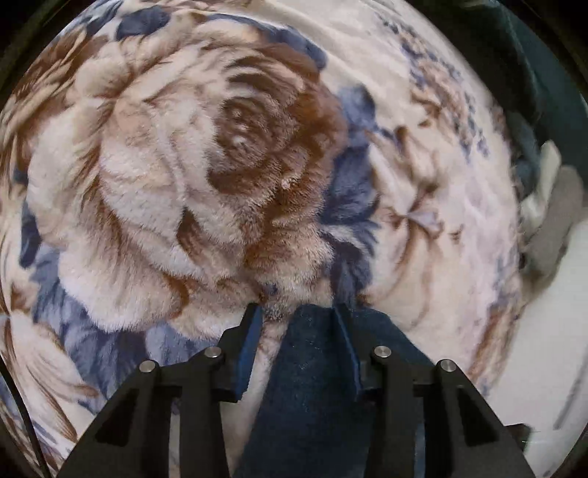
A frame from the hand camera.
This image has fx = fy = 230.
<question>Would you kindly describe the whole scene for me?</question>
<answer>A dark two-fingered gripper reaches in from the bottom of the view over a soft, plush fabric printed with large cream and brown flowers and blue leaves. A piece of dark navy cloth lies at the gripper's fingers. More dark and pale cloth-like material is partly visible along the right side.</answer>
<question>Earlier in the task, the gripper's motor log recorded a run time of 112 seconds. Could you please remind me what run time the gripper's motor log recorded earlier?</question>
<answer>The motor log recorded a run time of 112 seconds.</answer>
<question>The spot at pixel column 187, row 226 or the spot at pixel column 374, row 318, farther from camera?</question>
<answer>the spot at pixel column 374, row 318</answer>
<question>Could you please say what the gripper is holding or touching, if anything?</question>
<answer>The gripper's fingers are at a piece of dark navy cloth and appear to be touching it.</answer>
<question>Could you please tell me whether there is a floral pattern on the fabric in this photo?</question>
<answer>Yes, the large piece of fabric has a floral pattern.</answer>
